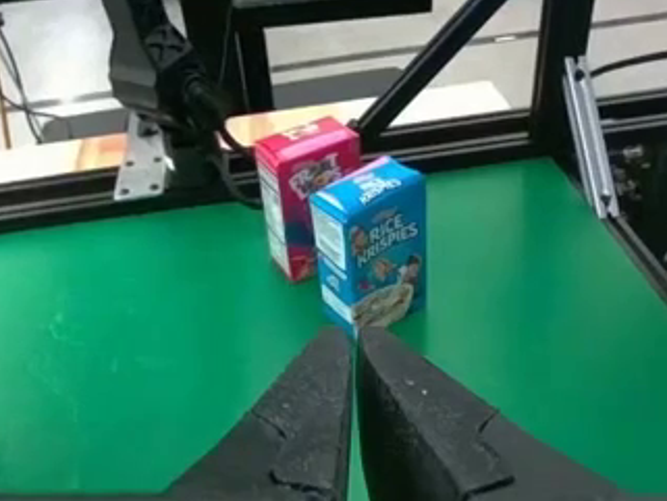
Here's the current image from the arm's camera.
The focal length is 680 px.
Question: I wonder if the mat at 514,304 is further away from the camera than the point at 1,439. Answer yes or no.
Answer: Yes.

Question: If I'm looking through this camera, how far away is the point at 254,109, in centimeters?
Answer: Roughly 116.2 cm from the viewpoint.

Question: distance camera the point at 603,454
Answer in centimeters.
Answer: The depth is 43.4 cm.

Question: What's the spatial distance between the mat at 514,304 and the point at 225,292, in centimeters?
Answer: Straight line: 23.6 cm.

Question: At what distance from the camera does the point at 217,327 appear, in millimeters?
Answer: Estimated at 540 mm.

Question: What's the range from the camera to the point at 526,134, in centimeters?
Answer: The camera is 70.6 cm from the point at 526,134.

